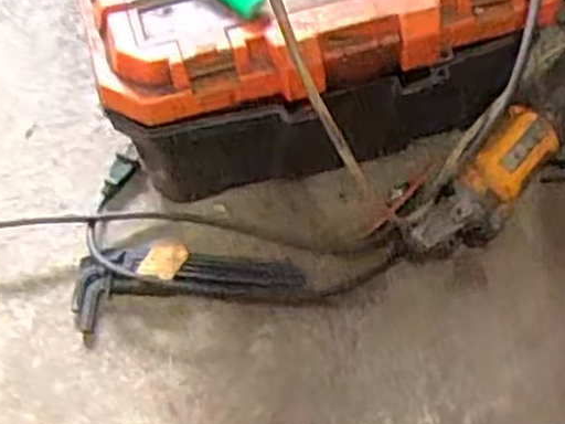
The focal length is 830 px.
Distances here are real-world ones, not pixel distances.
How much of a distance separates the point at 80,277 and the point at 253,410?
200 mm

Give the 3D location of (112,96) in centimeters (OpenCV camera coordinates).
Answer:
(-12.9, -8.8, 64.7)

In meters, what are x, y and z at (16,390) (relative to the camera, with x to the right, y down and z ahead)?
(-0.221, 0.148, 0.728)

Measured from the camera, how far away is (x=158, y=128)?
25.72 inches

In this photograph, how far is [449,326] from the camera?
73.3cm

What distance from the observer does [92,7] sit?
0.67 metres

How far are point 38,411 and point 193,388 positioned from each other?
0.418ft

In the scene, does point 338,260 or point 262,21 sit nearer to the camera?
point 262,21

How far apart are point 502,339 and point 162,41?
1.270 feet

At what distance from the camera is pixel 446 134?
810 millimetres

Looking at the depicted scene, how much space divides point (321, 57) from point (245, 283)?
0.23 meters

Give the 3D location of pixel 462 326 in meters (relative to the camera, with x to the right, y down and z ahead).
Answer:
(0.161, 0.102, 0.735)

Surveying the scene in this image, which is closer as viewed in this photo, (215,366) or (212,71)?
(212,71)

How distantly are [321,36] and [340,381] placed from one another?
289 mm

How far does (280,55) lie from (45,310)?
31.6 centimetres

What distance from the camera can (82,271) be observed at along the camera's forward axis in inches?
30.33

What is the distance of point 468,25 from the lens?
0.65 m

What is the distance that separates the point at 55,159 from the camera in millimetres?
842

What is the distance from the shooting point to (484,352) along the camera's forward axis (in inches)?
28.51

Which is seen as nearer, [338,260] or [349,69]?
[349,69]

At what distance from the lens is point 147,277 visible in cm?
73.4
